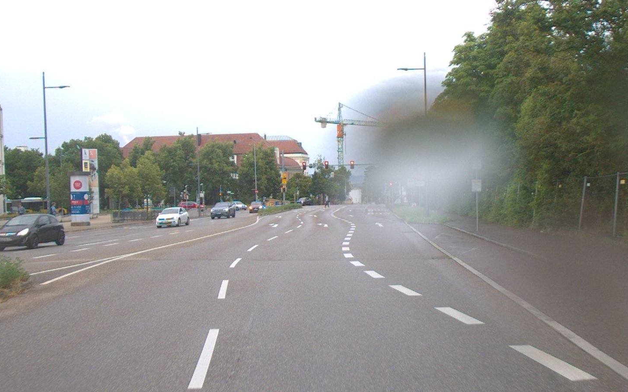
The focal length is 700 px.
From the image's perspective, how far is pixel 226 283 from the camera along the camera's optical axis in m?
13.9

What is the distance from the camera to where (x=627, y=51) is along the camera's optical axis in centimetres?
2049

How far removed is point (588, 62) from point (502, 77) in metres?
22.1

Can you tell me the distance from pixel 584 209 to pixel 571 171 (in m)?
3.23

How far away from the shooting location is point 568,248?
18.9 m

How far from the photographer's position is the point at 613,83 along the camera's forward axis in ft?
70.8

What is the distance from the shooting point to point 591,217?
24.6 m

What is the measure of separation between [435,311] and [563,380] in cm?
382

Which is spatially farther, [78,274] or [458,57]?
[458,57]

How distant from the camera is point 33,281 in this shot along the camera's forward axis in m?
13.8

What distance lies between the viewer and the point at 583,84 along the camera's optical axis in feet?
70.9

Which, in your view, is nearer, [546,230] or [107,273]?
[107,273]

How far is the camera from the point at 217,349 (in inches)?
299

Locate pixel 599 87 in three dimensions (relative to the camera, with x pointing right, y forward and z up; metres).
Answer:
(8.78, 21.21, 3.18)

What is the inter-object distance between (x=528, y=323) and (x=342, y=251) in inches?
532

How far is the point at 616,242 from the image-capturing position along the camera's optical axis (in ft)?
66.9

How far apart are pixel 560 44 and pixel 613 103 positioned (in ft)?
11.1

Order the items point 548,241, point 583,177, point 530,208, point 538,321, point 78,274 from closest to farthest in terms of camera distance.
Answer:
point 538,321 < point 78,274 < point 548,241 < point 583,177 < point 530,208

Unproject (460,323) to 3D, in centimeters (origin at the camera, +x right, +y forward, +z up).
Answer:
(187, 888, -155)

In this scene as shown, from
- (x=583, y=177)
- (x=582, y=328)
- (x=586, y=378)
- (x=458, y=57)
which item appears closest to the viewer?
(x=586, y=378)

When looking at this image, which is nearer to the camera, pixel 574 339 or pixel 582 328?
pixel 574 339

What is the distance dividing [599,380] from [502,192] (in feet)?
119

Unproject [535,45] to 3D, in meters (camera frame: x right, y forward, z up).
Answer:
(6.77, 21.16, 4.38)
